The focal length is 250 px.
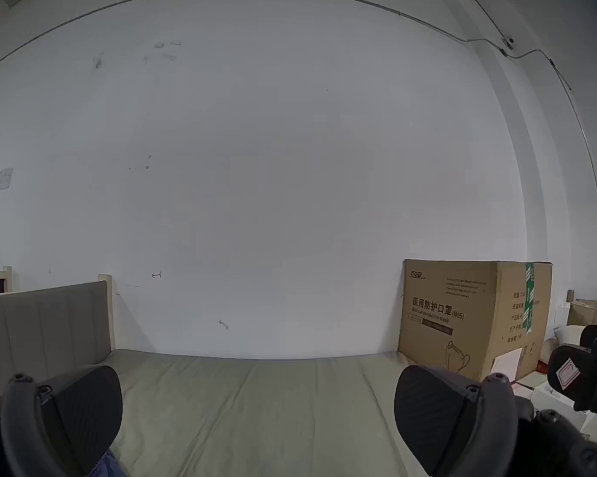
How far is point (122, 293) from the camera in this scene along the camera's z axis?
98.0 cm

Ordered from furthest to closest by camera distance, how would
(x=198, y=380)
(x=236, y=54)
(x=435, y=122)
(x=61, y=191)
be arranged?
(x=435, y=122) → (x=236, y=54) → (x=61, y=191) → (x=198, y=380)

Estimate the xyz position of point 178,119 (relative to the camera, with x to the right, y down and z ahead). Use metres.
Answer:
(-0.616, -0.655, 1.108)

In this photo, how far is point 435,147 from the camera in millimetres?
1366

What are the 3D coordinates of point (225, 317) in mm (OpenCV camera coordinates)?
(-334, 372, 1072)

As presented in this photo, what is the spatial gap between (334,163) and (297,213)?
339mm

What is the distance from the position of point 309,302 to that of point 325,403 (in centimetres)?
51.3

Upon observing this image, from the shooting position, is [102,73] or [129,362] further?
[102,73]

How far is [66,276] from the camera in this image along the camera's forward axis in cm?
91.3

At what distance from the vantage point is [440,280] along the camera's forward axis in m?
0.976

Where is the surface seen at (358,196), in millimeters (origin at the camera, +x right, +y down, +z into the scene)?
(313, -219, 1246)

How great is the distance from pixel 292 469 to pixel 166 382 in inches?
23.11

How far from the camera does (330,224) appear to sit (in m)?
1.205

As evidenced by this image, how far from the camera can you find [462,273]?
847 millimetres

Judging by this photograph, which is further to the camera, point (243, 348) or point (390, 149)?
point (390, 149)

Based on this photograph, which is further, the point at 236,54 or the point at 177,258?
the point at 236,54

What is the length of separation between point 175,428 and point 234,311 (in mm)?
634

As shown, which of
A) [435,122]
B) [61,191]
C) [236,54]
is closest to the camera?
[61,191]

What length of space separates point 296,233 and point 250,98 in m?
0.776

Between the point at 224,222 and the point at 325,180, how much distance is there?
0.541 metres

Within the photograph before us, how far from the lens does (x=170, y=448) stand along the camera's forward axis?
388 mm

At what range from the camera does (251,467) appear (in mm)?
381

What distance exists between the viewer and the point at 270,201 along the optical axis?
1.160 m
